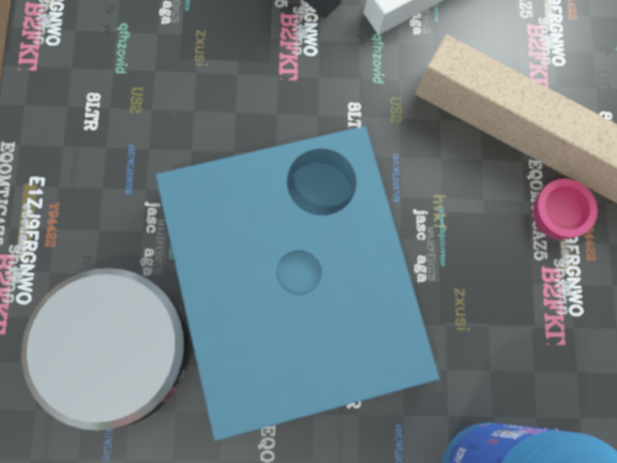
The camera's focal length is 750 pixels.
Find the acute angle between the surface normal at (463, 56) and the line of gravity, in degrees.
0 degrees
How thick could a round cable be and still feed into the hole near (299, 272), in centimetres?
2.5 cm
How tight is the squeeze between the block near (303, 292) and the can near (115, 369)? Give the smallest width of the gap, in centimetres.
0.4 cm
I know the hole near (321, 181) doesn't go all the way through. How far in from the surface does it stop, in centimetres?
2.8 cm
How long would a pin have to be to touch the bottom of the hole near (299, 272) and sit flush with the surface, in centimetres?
0.5 cm
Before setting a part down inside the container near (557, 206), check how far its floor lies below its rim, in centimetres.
1.1 cm
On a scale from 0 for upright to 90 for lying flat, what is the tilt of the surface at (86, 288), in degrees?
90 degrees
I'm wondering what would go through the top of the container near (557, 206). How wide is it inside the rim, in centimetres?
2.7 cm
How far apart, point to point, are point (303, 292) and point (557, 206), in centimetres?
17.1 cm
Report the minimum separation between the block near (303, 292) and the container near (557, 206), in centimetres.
9.2 cm
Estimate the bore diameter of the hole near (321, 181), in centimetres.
4.0 cm
